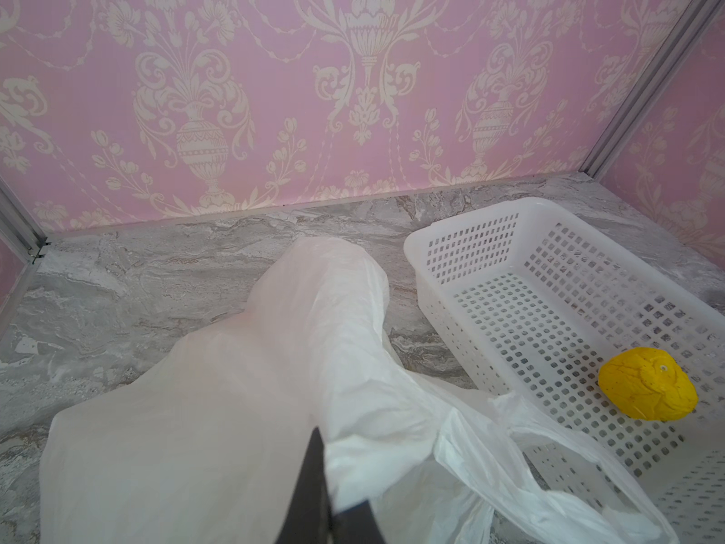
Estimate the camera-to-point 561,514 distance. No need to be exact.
17 centimeters
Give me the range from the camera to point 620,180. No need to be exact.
78 centimeters
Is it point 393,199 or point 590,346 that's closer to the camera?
Point 590,346
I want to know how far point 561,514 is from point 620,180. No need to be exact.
84 centimeters
